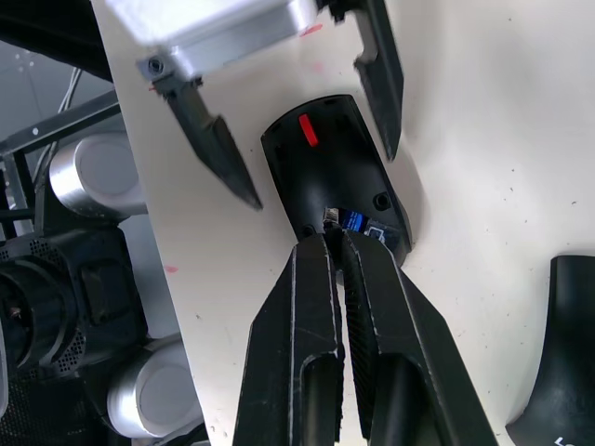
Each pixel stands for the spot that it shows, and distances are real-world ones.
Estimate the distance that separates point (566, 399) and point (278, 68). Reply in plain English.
Point (278, 68) lies at a distance from point (566, 399) of about 226mm.
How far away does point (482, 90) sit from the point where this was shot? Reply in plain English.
From where the picture was taken, point (482, 90) is about 194mm away.
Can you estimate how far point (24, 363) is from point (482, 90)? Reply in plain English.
Between point (482, 90) and point (24, 363), the distance is 369mm.
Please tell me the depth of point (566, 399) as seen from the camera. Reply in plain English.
Point (566, 399) is at a depth of 169mm.
